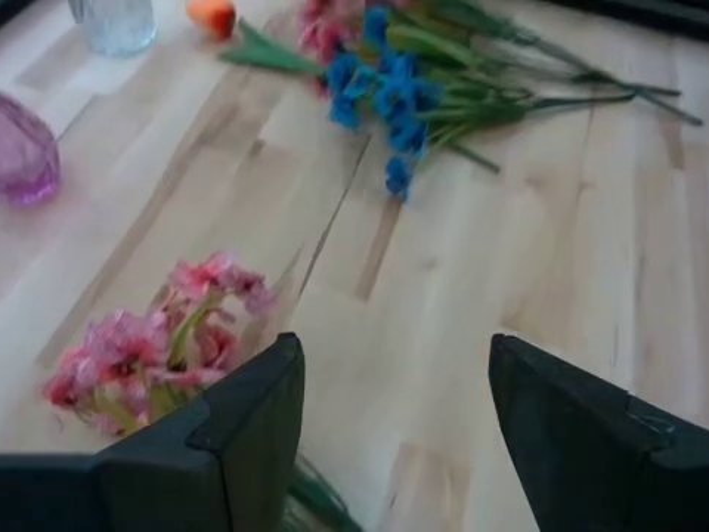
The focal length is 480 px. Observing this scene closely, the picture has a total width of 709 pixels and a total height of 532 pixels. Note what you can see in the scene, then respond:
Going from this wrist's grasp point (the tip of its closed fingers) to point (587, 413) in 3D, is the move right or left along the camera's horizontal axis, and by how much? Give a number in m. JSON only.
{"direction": "right", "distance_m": 0.023}

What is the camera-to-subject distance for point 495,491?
26.2 centimetres

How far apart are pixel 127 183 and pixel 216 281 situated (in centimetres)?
16.1

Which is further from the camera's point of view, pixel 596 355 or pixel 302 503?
pixel 596 355

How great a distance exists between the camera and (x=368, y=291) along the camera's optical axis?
0.324m

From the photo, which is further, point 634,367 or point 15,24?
point 15,24

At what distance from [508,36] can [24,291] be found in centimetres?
49.2

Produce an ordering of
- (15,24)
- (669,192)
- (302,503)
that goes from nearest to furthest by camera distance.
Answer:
(302,503) → (669,192) → (15,24)

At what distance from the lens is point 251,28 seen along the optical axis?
1.463 ft

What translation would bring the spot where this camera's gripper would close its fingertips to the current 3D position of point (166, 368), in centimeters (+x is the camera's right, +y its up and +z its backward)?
(-9.5, -2.6, -10.5)

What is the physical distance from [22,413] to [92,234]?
0.124 m

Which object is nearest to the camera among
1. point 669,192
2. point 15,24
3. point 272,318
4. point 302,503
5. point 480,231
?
point 302,503

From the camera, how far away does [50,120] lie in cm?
38.6

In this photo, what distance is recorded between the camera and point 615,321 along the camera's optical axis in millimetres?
327

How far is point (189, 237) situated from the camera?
1.105ft

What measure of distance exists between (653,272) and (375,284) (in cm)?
20.8

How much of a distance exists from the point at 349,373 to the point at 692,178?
0.347m

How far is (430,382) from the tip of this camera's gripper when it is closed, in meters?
0.195

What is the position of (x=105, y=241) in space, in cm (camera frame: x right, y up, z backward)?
(-17.2, 1.7, -32.9)

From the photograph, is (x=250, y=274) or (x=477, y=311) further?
(x=477, y=311)

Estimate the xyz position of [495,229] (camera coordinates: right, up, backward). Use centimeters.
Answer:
(10.6, 2.7, -36.1)

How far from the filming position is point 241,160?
0.379m

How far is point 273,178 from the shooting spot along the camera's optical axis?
0.371 metres

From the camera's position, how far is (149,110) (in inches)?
15.76

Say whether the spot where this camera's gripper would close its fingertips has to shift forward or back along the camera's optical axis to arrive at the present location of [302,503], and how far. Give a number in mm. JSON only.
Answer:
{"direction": "forward", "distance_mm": 137}

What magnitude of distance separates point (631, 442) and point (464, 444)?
0.231m

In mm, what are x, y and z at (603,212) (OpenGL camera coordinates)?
(199, 43, -380)
